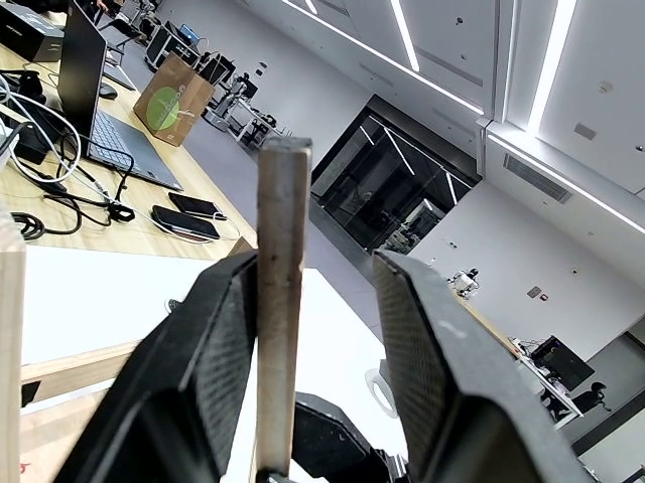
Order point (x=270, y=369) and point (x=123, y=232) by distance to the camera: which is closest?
point (x=270, y=369)
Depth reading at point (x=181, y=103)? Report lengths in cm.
110.5 cm
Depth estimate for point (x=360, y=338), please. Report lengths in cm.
90.5 cm
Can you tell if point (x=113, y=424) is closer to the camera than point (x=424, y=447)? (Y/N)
Y
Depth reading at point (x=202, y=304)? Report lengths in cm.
6.8 cm
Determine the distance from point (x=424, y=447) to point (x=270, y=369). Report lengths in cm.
4.3 cm
